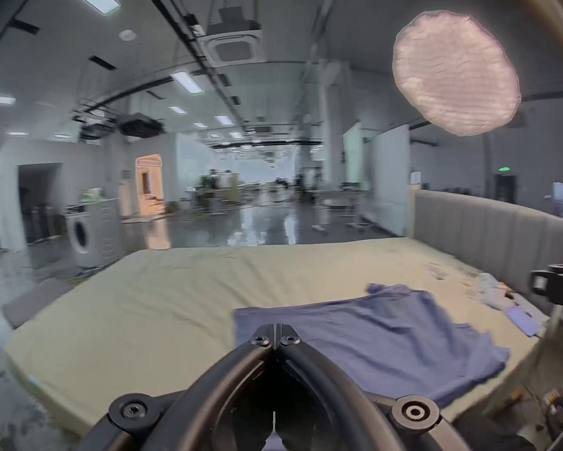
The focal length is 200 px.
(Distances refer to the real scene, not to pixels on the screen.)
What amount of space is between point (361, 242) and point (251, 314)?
3.084 ft

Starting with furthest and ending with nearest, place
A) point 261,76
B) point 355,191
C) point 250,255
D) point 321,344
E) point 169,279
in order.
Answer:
point 261,76 → point 355,191 → point 250,255 → point 169,279 → point 321,344

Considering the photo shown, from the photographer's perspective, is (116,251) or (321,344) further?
(116,251)

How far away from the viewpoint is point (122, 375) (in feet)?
0.926

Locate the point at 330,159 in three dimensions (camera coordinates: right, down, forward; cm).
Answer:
(153.5, -208.0, 610.0)

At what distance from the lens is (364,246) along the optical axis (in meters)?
1.179

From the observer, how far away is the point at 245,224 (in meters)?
4.451

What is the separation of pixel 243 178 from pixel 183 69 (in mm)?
4817

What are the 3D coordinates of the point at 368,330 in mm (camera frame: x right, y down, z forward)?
(236, 278, 473)

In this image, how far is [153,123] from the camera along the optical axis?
5815 mm

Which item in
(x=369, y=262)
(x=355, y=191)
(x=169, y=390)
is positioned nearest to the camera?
(x=169, y=390)

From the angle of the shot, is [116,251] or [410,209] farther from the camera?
[116,251]

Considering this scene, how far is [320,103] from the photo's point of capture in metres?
6.342

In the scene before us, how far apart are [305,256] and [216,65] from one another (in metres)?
3.972

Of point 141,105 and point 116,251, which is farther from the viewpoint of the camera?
point 141,105

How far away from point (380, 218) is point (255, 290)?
3591 millimetres

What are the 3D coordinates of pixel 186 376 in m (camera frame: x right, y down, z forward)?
(-0.201, 0.320, 0.325)

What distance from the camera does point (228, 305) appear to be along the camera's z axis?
0.611 metres

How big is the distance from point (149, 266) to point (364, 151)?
4.554 metres

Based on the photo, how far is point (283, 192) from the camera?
7715mm

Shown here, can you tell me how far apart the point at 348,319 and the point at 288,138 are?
821.0cm

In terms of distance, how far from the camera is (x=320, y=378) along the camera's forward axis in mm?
61

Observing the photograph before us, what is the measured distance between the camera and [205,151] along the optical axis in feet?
24.274
